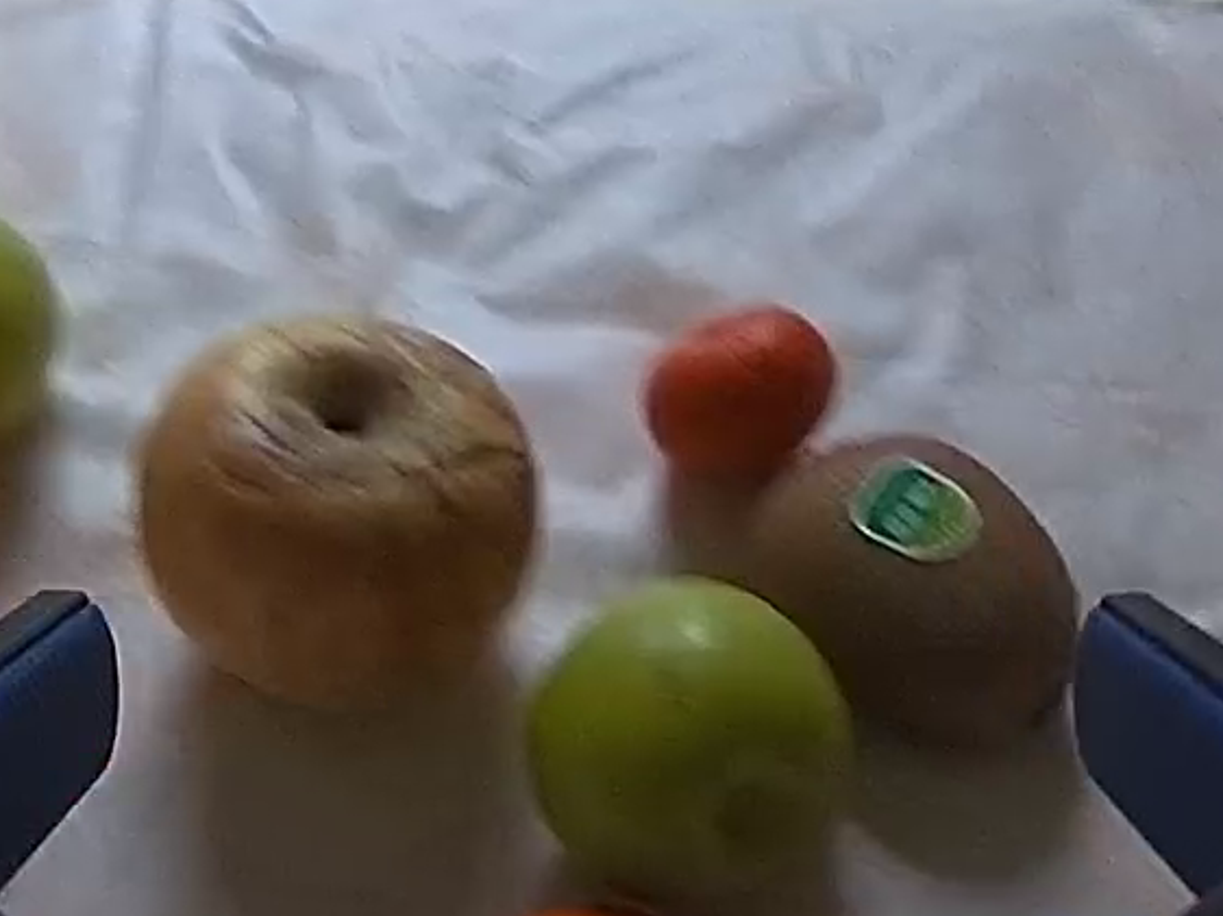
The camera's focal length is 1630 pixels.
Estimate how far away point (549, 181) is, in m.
0.395
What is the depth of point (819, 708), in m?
0.247
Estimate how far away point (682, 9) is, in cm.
45.4
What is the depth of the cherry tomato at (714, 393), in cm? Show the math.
True size ≈ 3.7 cm
Edge pixels: (645, 393), (832, 393)
Size in pixels = 832 − 645 = 187 px
Depth = focal length × true size ÷ size in pixels = 1630 × 3.7 ÷ 187 = 32.3 cm
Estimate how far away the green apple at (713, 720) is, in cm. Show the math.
True size ≈ 5.1 cm
Edge pixels: (576, 858), (802, 632)
Size in pixels = √((802 − 576)² + (858 − 632)²) = 320 px
Depth = focal length × true size ÷ size in pixels = 1630 × 5.1 ÷ 320 = 26.0 cm
